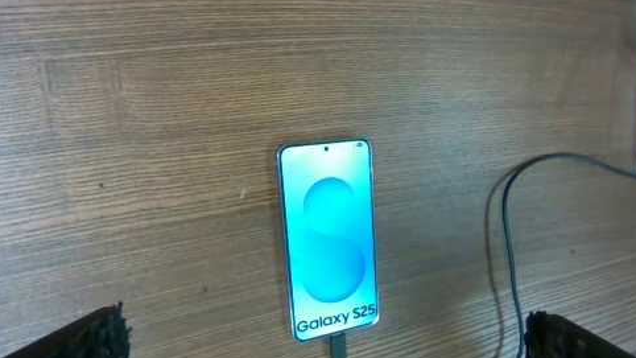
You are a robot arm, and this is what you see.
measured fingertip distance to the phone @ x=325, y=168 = 21.4 centimeters
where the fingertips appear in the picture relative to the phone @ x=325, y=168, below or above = below
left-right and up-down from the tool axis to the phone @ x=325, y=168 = 0.7 centimeters left, then 5.3 centimeters down
